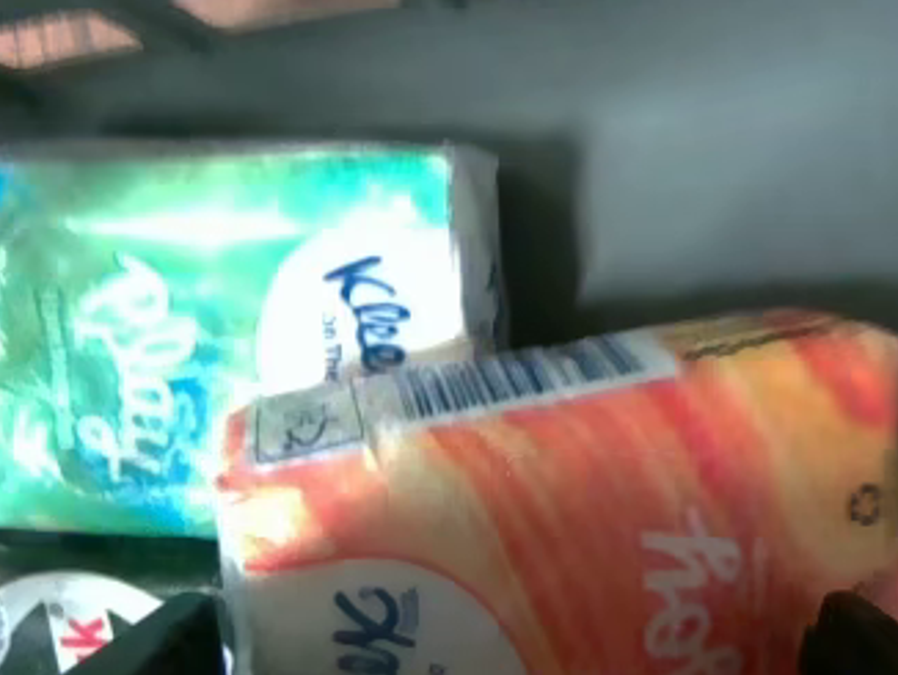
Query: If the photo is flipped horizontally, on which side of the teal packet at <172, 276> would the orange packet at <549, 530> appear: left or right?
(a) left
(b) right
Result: a
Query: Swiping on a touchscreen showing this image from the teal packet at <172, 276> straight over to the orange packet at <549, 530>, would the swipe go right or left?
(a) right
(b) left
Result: a
